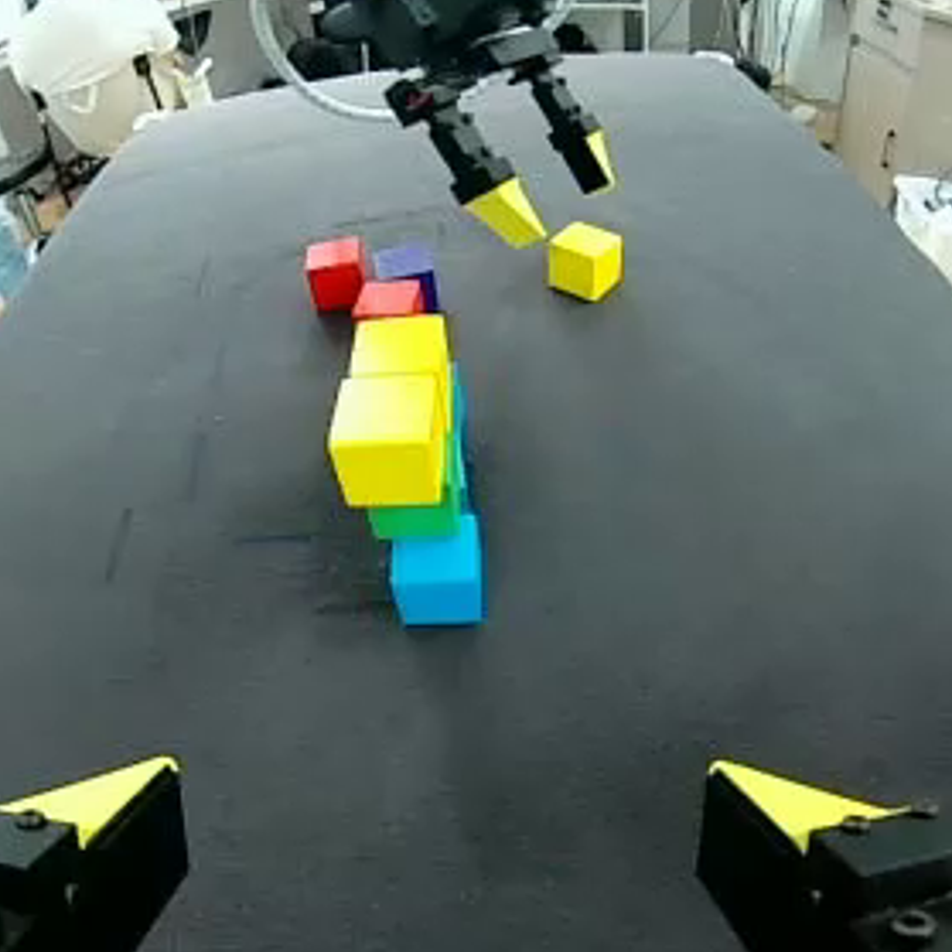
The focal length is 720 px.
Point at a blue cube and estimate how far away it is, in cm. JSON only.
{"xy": [431, 571], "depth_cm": 24.9}
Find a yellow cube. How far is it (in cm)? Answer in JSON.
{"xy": [387, 424], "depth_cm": 21.1}
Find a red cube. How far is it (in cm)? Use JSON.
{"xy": [332, 257], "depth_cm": 38.6}
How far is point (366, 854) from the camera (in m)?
0.216
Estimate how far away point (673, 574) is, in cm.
27.1
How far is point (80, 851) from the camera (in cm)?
6.8
